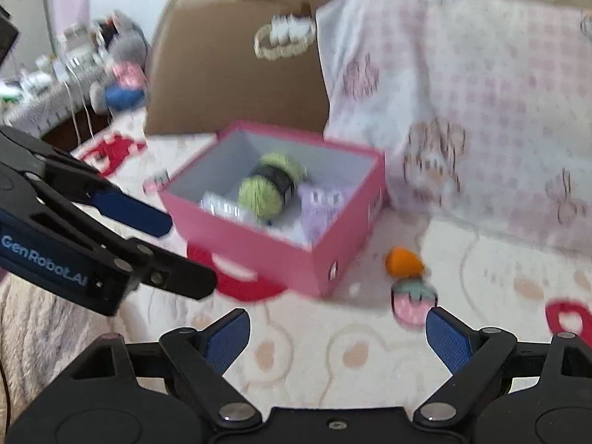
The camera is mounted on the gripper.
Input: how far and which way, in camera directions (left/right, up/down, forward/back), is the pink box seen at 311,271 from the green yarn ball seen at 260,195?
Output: right: 8.7 cm, then down: 10.3 cm, then back: 12.0 cm
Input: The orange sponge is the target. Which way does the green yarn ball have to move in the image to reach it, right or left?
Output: right
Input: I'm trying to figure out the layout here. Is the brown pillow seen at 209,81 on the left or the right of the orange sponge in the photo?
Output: left
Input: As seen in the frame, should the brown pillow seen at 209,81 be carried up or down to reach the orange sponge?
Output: down
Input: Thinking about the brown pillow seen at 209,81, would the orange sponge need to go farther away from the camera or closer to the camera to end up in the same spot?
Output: farther
